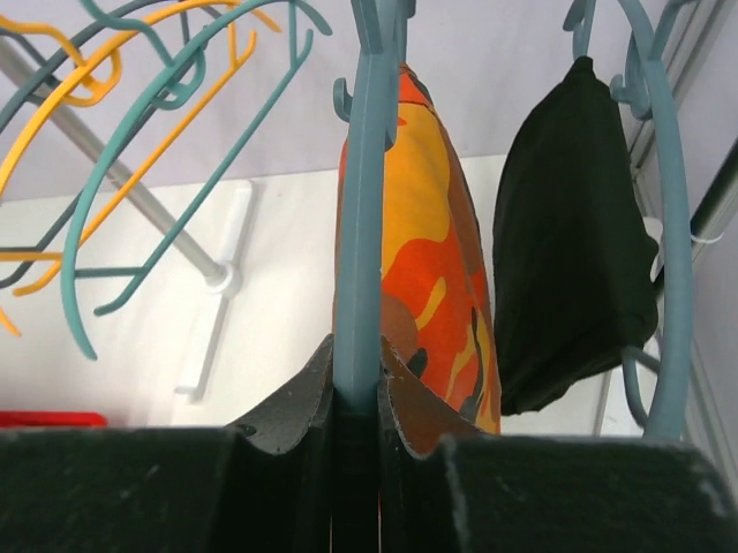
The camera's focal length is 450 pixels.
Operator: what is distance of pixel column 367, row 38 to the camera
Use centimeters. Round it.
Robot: 13
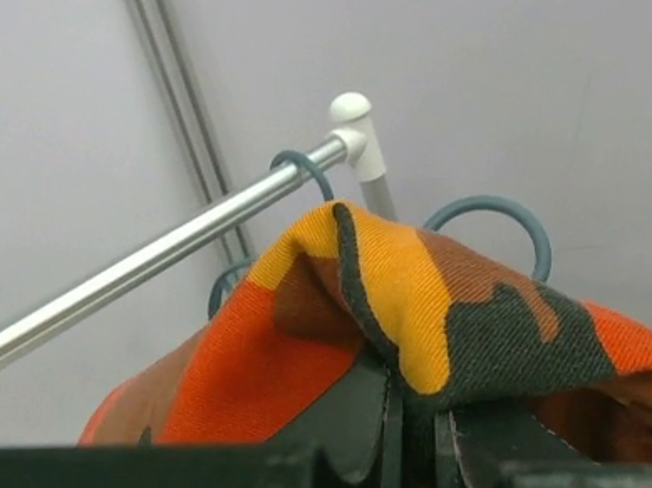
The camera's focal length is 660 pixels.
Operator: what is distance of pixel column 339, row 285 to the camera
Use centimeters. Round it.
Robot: 13
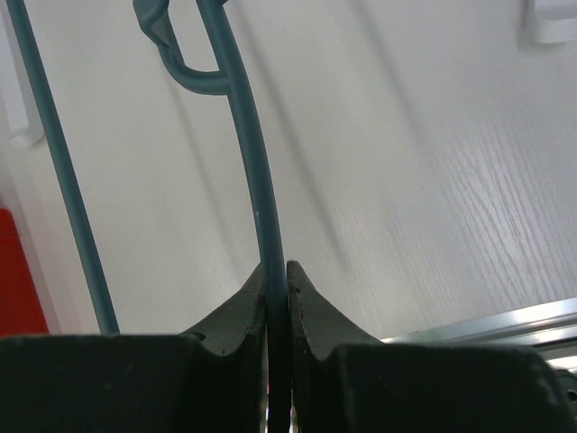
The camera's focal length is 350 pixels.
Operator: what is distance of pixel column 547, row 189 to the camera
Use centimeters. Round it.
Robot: 25
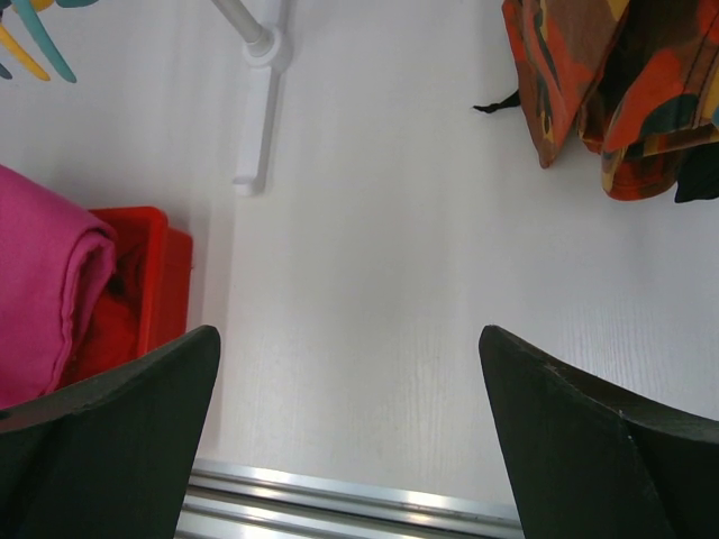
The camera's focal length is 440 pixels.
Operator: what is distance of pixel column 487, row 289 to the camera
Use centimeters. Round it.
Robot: 43
